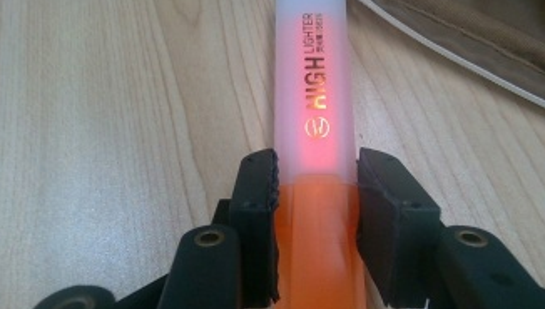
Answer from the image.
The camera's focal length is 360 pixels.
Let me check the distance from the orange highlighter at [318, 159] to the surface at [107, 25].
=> Around 11.4 cm, point to point.
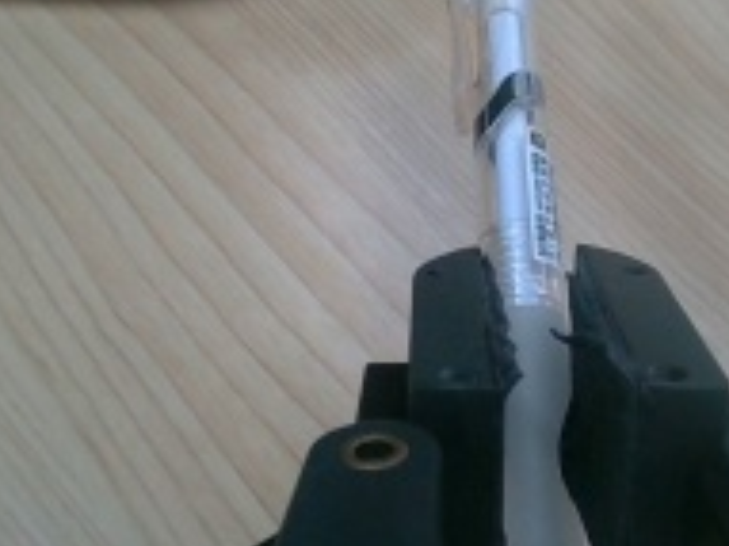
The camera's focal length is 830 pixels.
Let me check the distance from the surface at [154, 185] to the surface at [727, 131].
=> Around 13.4 cm, point to point.
